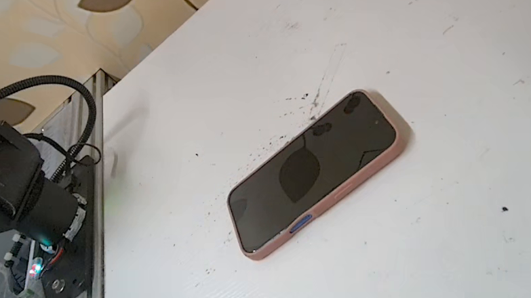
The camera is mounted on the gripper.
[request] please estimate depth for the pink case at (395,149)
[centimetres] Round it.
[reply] about 33 cm
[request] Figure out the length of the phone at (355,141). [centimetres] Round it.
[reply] about 15 cm
